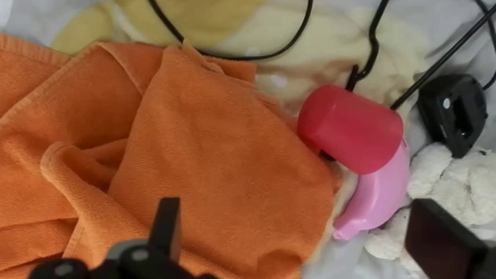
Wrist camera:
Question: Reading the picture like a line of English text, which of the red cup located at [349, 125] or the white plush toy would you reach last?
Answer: The white plush toy

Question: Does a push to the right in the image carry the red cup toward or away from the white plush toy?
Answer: Toward

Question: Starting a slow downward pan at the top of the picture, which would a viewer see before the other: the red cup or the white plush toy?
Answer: The red cup

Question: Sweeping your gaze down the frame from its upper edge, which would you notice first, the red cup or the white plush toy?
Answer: The red cup

